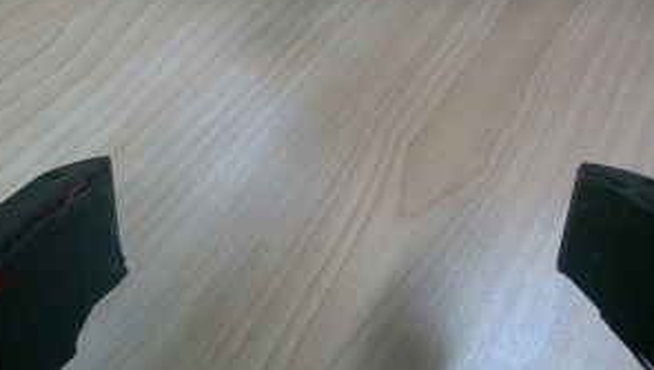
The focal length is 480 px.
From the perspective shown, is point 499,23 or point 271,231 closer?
point 271,231

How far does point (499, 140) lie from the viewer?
0.159m

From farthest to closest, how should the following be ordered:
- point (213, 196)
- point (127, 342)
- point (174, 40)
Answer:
point (174, 40) > point (213, 196) > point (127, 342)

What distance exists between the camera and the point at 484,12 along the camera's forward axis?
186 millimetres

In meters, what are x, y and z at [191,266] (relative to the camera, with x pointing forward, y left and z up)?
(0.127, 0.036, -0.022)

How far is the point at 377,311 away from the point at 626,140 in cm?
10.5

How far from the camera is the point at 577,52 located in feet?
0.597

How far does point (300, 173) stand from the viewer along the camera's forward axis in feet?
0.472

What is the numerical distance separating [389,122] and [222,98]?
54 millimetres

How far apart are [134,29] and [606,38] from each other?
17.5 centimetres

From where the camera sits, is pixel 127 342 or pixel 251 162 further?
pixel 251 162

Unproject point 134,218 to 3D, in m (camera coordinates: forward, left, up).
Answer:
(0.131, 0.054, -0.009)

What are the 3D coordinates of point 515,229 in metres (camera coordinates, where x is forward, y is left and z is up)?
(0.144, -0.055, -0.013)

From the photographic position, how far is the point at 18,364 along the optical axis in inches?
2.45

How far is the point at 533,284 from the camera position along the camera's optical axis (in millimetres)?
137

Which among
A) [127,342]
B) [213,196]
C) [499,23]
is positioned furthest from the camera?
[499,23]

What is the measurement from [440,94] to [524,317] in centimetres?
7.5

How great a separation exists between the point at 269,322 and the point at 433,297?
44 mm

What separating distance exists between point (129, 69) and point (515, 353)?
0.465ft

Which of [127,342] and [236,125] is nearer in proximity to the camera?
[127,342]

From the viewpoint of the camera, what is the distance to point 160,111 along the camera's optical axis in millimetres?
148

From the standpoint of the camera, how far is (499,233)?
143mm

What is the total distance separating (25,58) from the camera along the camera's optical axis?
0.494ft
